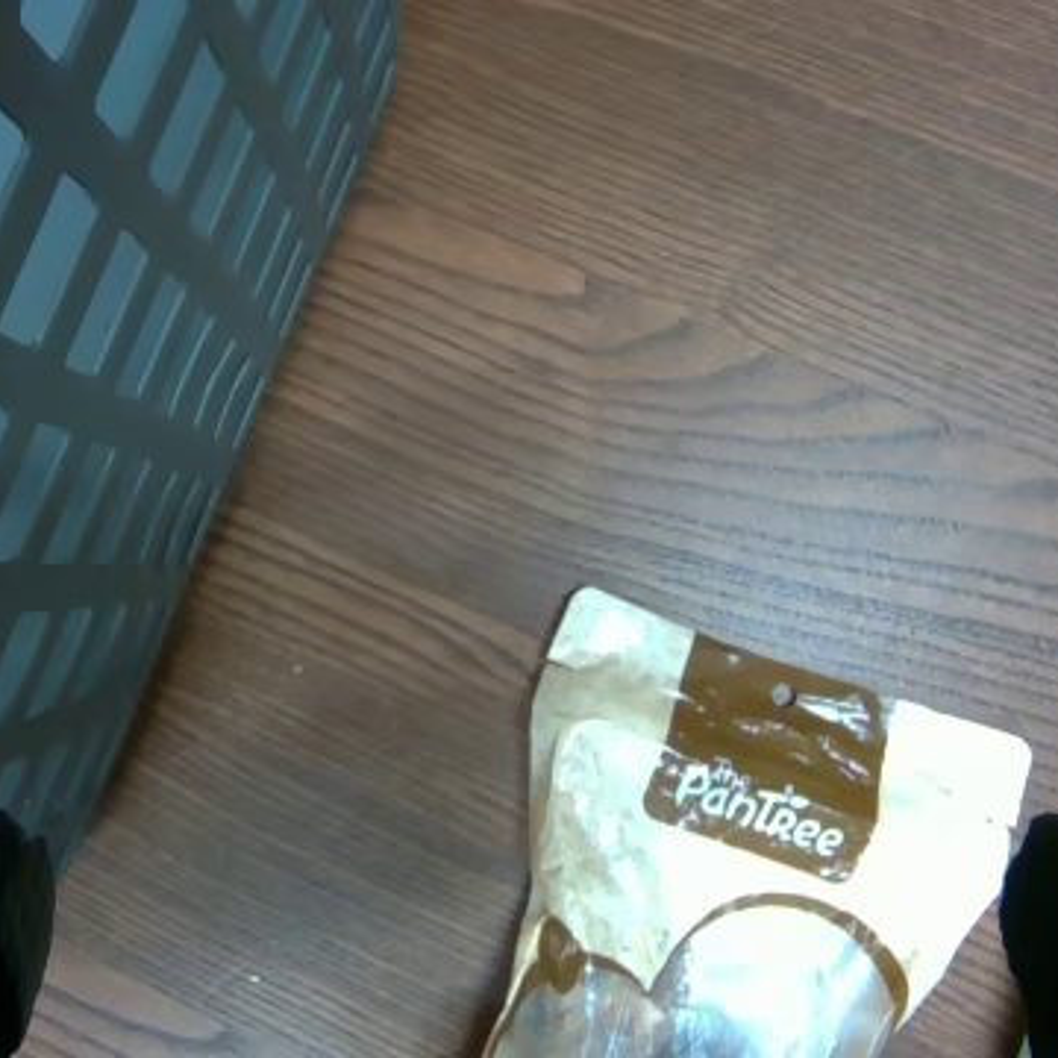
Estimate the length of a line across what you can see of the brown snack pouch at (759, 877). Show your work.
True size ≈ 14.3 cm
Edges: (529, 820), (968, 929)
Size in pixels = √((968 - 529)² + (929 - 820)²) = 452 px
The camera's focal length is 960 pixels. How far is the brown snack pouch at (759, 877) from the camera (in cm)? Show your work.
Depth = focal length · true size / size in pixels = 960 · 14.3 / 452 = 30.4 cm
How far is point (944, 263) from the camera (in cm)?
32.6
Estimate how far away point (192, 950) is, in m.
0.323
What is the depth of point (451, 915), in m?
0.319
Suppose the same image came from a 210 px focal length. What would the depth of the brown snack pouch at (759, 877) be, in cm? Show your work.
Depth = focal length · true size / size in pixels = 210 · 14.3 / 452 = 6.6 cm
